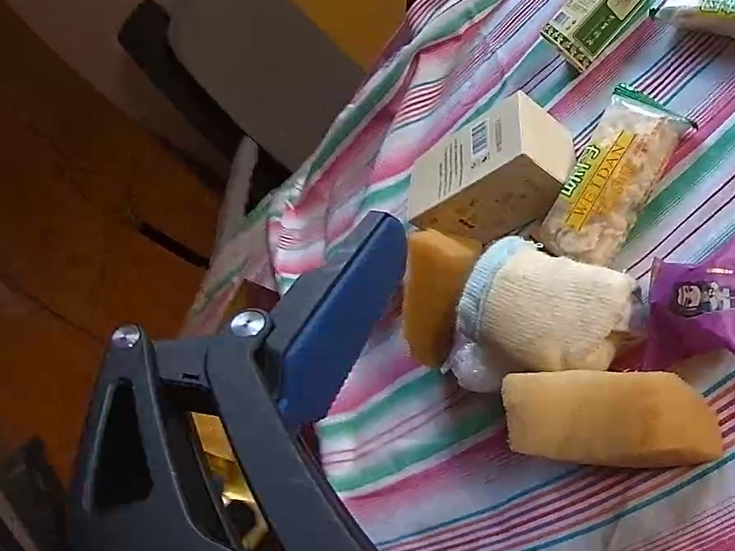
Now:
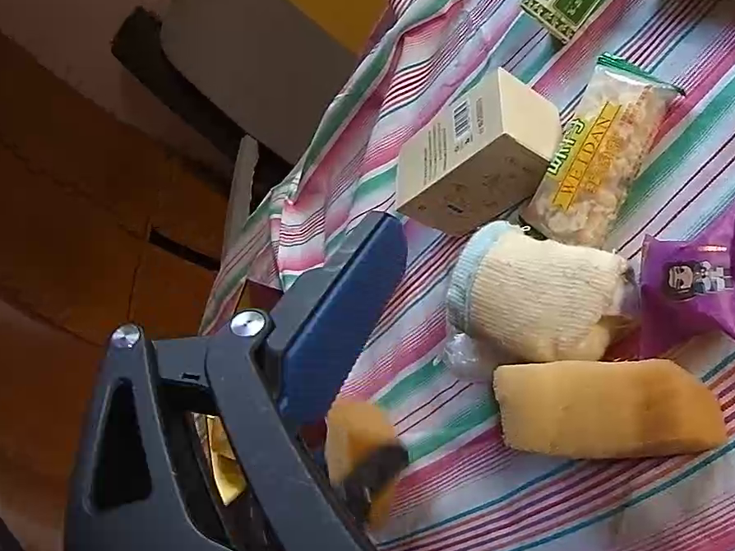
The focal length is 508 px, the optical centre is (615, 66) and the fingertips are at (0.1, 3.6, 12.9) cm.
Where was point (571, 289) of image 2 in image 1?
[583, 304]
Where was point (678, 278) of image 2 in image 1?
[687, 296]
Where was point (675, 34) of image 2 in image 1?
[689, 70]
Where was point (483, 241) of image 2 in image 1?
[498, 254]
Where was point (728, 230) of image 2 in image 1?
out of view
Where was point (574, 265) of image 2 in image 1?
[586, 281]
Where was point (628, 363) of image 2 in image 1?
[636, 374]
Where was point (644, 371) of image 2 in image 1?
[650, 382]
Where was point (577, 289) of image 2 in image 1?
[588, 304]
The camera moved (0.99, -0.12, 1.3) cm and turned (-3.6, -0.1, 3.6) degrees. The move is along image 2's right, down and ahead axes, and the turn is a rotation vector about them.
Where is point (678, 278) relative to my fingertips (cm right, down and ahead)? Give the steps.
In image 1: (687, 296)
Lens distortion: too large to triangulate
Depth ~ 16.3 cm
Right of the camera ~ 2.2 cm
Down from the camera ~ 7.3 cm
From the fingertips = (right, down, depth) - fingertips = (2.2, 7.3, 16.3) - (0.1, 3.6, 12.9) = (2.1, 3.7, 3.4) cm
Between the fingers? no
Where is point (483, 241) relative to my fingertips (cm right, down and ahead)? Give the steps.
In image 1: (498, 254)
Lens distortion: too large to triangulate
Depth ~ 20.1 cm
Right of the camera ~ -5.6 cm
Down from the camera ~ 7.4 cm
From the fingertips = (right, down, depth) - fingertips = (-5.6, 7.4, 20.1) - (0.1, 3.6, 12.9) = (-5.7, 3.8, 7.2) cm
Between the fingers? no
